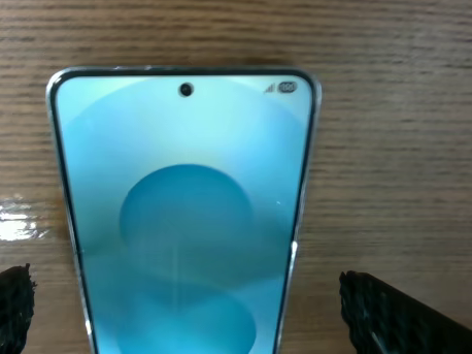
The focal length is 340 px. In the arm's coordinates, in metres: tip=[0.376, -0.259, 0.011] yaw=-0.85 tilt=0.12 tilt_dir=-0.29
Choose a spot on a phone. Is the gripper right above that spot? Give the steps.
Phone: pixel (183, 140)
Where the gripper would land: (187, 257)
Offset right in the picture ≈ -0.001 m
Offset up in the picture ≈ 0.040 m
Picture right, in the arm's axes = (cos(yaw), sin(yaw)) = (cos(-0.85), sin(-0.85)) = (0.660, -0.751)
Picture up, in the arm's axes = (-sin(yaw), cos(yaw)) = (0.751, 0.660)
Move = offset right × picture right + offset up × picture up = -0.001 × (0.660, -0.751) + 0.040 × (0.751, 0.660) = (0.029, 0.027) m
New position = tip + move = (0.376, -0.259) + (0.029, 0.027) = (0.405, -0.232) m
Distance to move = √(0.029² + 0.027²) = 0.040 m
Lined up (within 0.02 m)? 0.040 ≥ 0.02, so no
